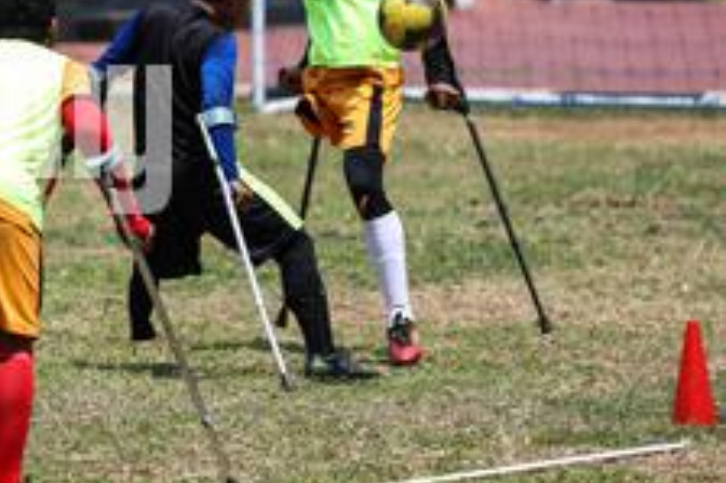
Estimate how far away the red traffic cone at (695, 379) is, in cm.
1179.7
